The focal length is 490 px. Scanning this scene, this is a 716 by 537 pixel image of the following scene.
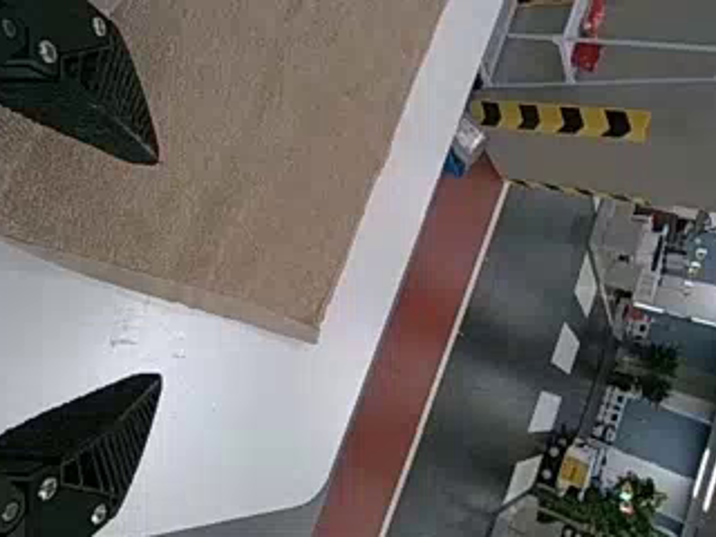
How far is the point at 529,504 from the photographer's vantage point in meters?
7.39

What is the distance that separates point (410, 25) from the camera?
465 millimetres

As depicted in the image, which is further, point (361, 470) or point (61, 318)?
point (361, 470)

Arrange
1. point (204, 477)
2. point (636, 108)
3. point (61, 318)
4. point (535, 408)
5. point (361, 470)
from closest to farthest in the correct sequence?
point (61, 318) → point (204, 477) → point (636, 108) → point (361, 470) → point (535, 408)

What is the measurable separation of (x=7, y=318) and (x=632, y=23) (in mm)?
2616

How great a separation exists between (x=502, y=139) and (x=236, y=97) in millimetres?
2472

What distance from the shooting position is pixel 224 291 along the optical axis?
360 mm

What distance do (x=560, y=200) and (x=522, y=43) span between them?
2.51 meters

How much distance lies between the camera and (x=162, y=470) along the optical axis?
1.158ft

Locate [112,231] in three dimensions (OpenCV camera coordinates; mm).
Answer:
(-143, -22, 279)

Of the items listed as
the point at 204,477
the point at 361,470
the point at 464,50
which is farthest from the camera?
the point at 361,470

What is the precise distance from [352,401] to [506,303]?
3590 millimetres

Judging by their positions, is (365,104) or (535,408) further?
(535,408)

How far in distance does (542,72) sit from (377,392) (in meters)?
1.71

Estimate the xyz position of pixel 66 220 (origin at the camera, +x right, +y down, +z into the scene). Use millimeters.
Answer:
(-158, -26, 257)

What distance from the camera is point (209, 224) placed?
0.33m

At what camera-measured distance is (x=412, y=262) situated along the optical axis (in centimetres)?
238.6

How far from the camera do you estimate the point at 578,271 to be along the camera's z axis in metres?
6.29

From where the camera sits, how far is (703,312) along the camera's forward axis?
12.67 metres

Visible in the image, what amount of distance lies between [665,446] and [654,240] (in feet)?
27.67

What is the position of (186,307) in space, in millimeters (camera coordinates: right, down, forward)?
(-120, 27, 337)

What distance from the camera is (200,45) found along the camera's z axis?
293 millimetres

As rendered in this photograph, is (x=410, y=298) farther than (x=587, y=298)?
No
